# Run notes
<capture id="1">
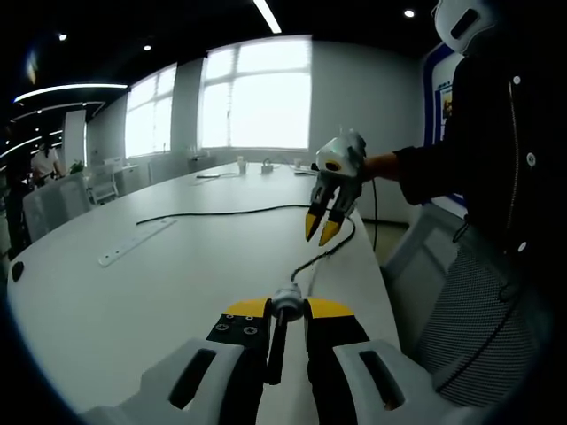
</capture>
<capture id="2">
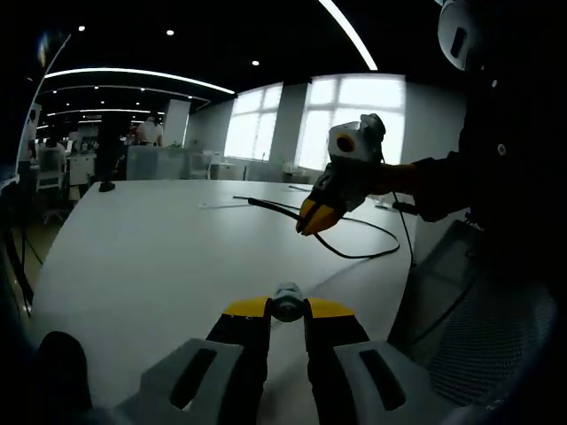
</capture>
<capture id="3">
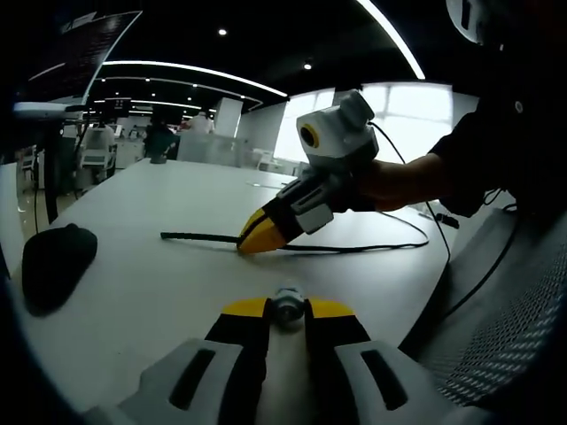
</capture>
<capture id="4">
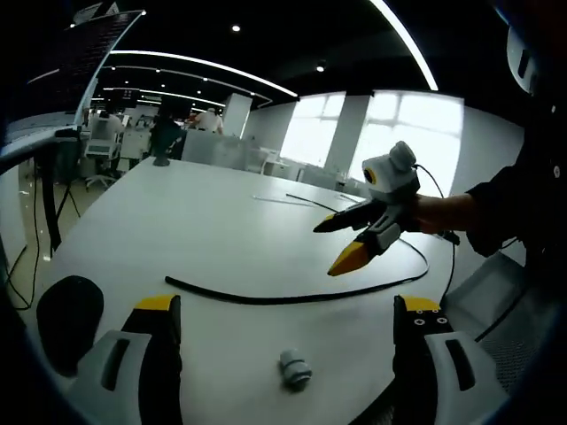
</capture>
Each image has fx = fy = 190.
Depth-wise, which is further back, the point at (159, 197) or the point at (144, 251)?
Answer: the point at (159, 197)
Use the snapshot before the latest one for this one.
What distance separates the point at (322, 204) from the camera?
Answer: approx. 16.7 cm
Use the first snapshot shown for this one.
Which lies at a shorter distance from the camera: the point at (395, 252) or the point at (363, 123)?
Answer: the point at (395, 252)
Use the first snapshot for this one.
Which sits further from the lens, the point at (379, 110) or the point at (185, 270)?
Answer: the point at (379, 110)
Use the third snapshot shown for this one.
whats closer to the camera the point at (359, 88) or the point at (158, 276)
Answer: the point at (158, 276)
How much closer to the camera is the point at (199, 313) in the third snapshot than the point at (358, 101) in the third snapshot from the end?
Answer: 224.8 cm
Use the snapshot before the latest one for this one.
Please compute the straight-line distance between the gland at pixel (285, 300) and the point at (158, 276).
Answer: approx. 10.6 cm
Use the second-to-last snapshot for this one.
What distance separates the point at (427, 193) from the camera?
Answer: approx. 17.5 cm
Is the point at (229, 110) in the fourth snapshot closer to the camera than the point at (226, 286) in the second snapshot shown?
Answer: no
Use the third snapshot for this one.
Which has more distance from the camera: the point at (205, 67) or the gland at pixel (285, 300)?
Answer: the point at (205, 67)
